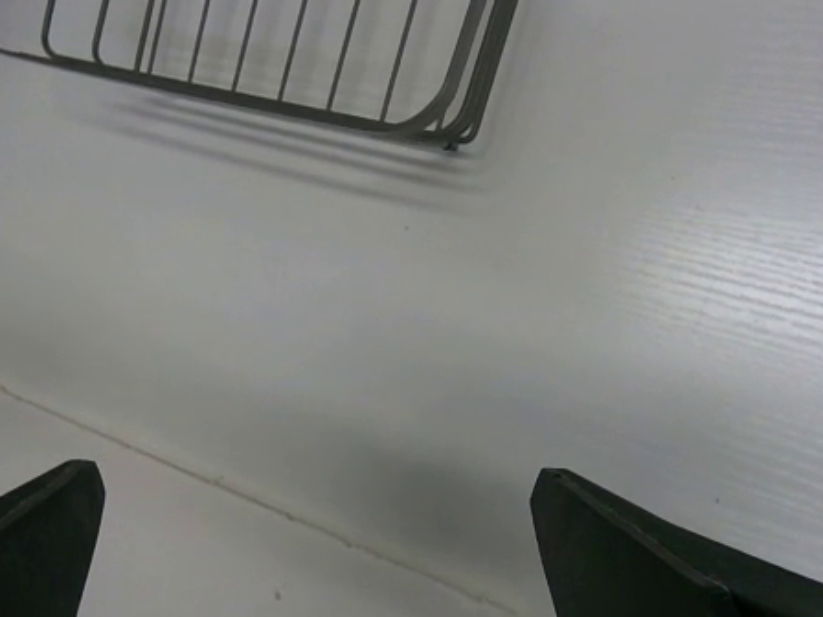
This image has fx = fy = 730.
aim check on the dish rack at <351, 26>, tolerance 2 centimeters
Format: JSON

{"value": false}

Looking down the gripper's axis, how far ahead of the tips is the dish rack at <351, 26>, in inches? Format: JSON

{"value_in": 11.2}

